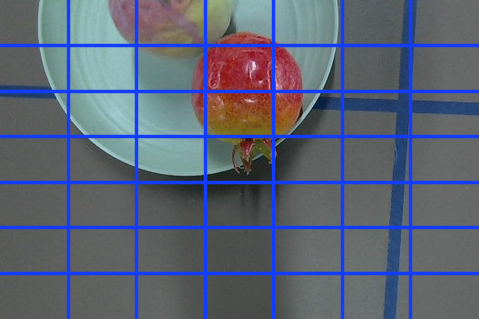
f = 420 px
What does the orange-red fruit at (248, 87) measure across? 77 millimeters
